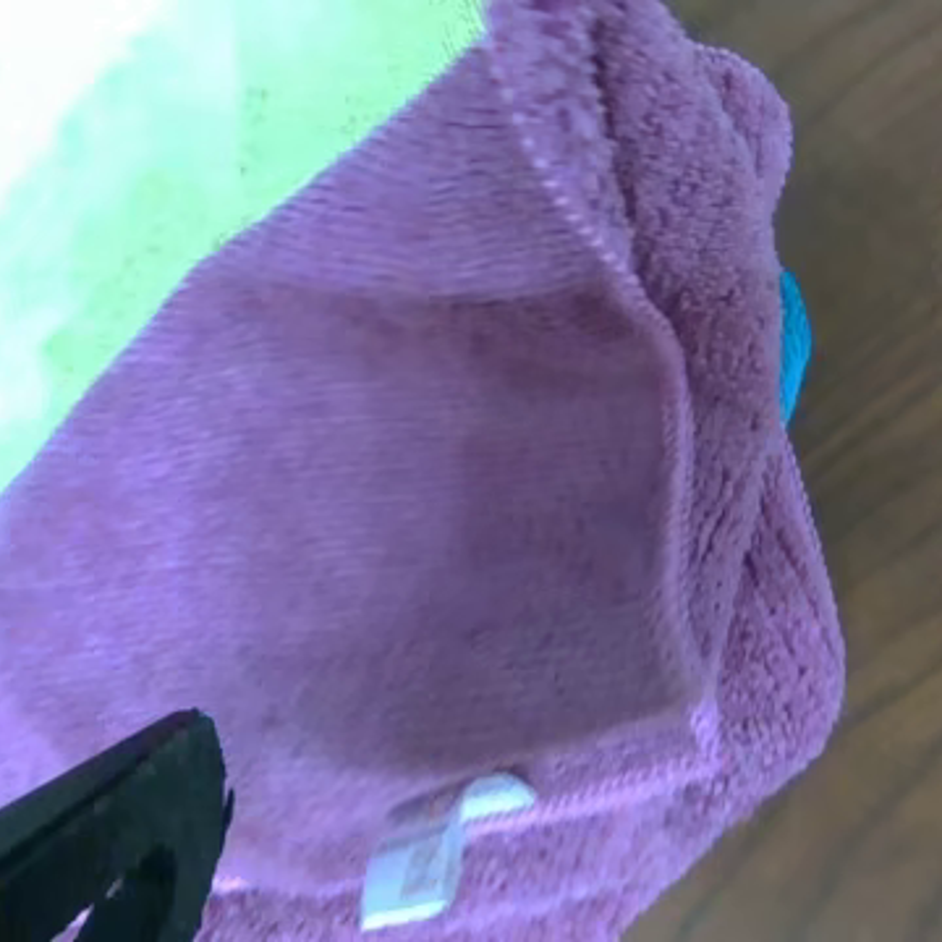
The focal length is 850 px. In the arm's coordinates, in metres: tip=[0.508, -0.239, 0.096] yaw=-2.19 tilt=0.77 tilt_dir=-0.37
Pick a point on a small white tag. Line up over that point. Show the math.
Small white tag: pixel (414, 872)
Where the gripper would land: (661, 766)
Offset right in the picture ≈ -0.039 m
Offset up in the picture ≈ -0.016 m
Picture right, in the arm's axes = (cos(yaw), sin(yaw)) = (cos(-2.19), sin(-2.19)) = (-0.580, -0.814)
Picture up, in the arm's axes = (-sin(yaw), cos(yaw)) = (0.814, -0.580)
Move = offset right · picture right + offset up · picture up = -0.039 · (-0.580, -0.814) + (-0.016) · (0.814, -0.580) = (0.010, 0.041) m
Target = tip + move = (0.508, -0.239) + (0.010, 0.041) = (0.518, -0.198) m
Distance to move = √(0.010² + 0.041²) = 0.042 m
Lined up before the move (within 0.02 m)? 0.042 ≥ 0.02, so no
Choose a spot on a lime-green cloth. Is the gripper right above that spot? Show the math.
Lime-green cloth: pixel (257, 82)
Where the gripper would land: (661, 766)
Offset right in the picture ≈ -0.094 m
Offset up in the picture ≈ 0.156 m
Picture right, in the arm's axes = (cos(yaw), sin(yaw)) = (cos(-2.19), sin(-2.19)) = (-0.580, -0.814)
Picture up, in the arm's axes = (-sin(yaw), cos(yaw)) = (0.814, -0.580)
Move = offset right · picture right + offset up · picture up = -0.094 · (-0.580, -0.814) + 0.156 · (0.814, -0.580) = (0.182, -0.014) m
Target = tip + move = (0.508, -0.239) + (0.182, -0.014) = (0.690, -0.253) m
Distance to move = √(0.182² + (-0.014)²) = 0.183 m
Lined up (within 0.02 m)? 0.183 ≥ 0.02, so no
